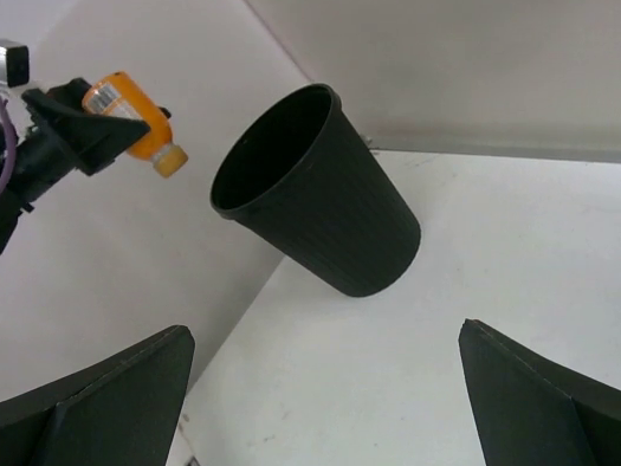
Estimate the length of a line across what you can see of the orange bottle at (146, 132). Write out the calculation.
Physical size ~ 12.7 cm
Edge pixels: (98, 83), (179, 167)
Apparent size = sqrt((179 - 98)**2 + (167 - 83)**2) = 117 px
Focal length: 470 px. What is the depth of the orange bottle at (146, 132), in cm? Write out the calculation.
Depth = focal length * physical size / apparent size = 470 * 12.7 / 117 = 51.0 cm
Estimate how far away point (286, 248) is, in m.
0.686
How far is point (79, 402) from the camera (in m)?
0.087
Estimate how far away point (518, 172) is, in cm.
71.7
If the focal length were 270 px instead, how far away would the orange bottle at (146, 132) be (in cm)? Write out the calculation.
Depth = focal length * physical size / apparent size = 270 * 12.7 / 117 = 29.3 cm
